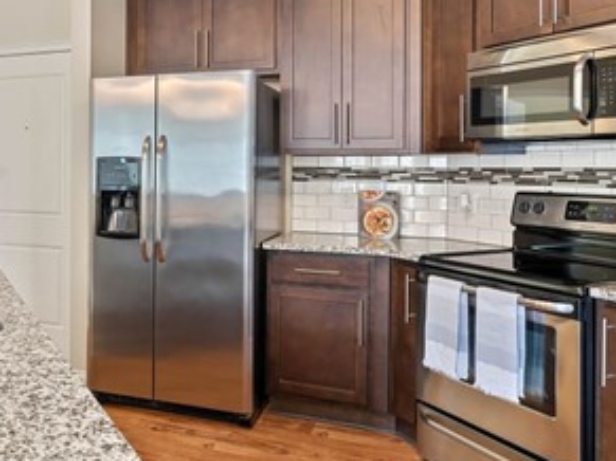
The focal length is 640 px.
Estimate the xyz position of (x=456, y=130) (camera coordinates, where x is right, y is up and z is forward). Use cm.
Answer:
(67, 49, 326)

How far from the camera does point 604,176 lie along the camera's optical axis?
3.07 metres

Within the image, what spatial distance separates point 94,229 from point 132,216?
0.82ft

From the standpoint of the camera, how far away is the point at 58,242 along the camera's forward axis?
12.3ft

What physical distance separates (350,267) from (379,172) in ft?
2.44

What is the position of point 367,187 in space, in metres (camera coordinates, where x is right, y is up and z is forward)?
(0.30, 0.25, 3.76)

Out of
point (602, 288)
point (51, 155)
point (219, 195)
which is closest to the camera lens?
point (602, 288)

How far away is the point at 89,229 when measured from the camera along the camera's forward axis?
3324 mm

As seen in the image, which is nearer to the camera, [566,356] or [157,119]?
[566,356]

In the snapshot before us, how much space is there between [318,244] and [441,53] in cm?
110

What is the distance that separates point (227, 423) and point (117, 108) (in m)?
1.67

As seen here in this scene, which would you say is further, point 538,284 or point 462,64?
point 462,64

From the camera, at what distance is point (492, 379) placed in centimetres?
267

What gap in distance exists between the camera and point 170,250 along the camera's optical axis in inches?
126

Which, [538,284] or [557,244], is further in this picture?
[557,244]

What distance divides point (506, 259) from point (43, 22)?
9.29 ft

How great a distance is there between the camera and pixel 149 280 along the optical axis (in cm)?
324

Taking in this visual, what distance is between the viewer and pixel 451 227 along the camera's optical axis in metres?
3.62

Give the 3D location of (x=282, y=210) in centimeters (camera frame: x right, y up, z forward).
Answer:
(-16, 12, 370)

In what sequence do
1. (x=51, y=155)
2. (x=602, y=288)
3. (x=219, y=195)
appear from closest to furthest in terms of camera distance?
(x=602, y=288) < (x=219, y=195) < (x=51, y=155)

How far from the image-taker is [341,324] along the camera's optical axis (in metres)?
3.26

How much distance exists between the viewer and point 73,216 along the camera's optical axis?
3.38 metres

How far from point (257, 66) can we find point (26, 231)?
1.75 metres
